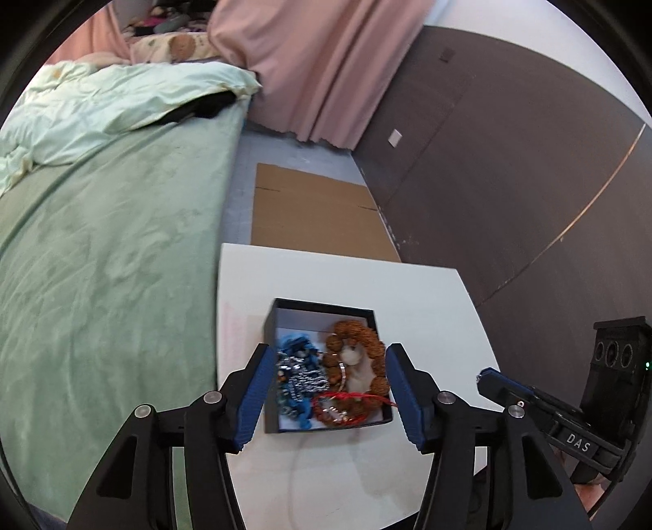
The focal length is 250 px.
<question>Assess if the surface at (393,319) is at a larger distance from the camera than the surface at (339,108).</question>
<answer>no</answer>
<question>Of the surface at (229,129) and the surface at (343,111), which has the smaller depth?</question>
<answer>surface at (229,129)</answer>
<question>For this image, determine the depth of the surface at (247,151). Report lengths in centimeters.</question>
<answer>127.5</answer>
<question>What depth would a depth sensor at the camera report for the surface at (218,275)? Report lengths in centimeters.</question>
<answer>29.0</answer>
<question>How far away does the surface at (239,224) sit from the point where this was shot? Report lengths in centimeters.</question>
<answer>94.0</answer>
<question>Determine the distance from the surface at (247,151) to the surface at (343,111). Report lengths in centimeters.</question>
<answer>66.7</answer>
